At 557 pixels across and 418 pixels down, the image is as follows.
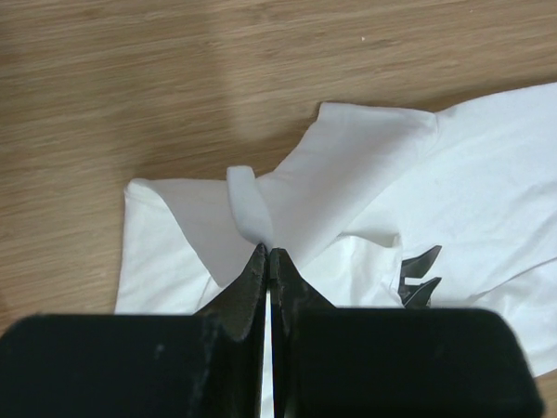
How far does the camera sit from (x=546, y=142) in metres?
0.31

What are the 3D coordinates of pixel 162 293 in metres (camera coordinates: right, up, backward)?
(-0.091, -0.067, -0.288)

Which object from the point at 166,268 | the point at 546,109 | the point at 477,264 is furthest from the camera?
the point at 477,264

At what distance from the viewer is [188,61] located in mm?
237

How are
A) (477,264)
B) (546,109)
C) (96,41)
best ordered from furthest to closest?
(477,264) → (546,109) → (96,41)

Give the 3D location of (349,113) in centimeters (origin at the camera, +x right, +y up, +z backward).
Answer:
(5.2, 7.0, -26.6)

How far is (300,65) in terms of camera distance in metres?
0.25

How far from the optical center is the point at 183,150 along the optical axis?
255 mm

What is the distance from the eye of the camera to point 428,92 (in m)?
0.28

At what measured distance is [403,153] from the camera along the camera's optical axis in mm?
267

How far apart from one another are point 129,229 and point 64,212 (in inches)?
1.75

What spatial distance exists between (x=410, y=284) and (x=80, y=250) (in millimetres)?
278

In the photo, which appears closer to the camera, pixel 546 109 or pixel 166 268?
pixel 166 268

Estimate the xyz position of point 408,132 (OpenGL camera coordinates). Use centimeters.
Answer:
(9.6, 5.7, -26.9)

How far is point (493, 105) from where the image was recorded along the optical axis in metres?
0.29

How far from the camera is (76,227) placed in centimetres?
25.7

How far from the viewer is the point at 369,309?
35 millimetres

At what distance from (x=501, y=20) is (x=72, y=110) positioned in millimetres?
313

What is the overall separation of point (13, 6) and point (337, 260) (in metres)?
0.28

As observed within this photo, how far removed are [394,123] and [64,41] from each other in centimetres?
22.5

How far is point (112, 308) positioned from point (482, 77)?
342 mm

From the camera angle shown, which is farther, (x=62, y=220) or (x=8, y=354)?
(x=62, y=220)

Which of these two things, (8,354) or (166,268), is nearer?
(8,354)
